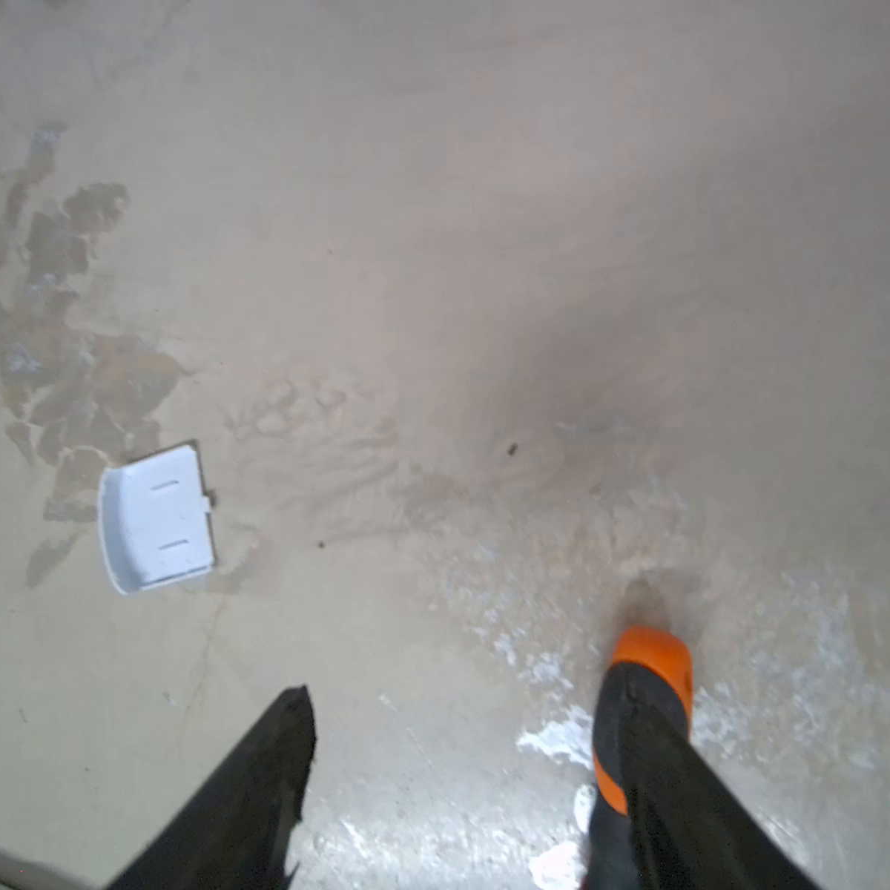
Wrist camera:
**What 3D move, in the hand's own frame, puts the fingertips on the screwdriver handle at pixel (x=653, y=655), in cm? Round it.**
right: 5 cm, then down: 3 cm, then forward: 4 cm

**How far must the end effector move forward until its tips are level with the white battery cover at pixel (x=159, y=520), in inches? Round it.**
4 in

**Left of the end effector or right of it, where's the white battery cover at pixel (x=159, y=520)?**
left

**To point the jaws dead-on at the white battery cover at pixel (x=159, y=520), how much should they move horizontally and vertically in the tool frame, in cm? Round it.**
left: 12 cm, then down: 3 cm

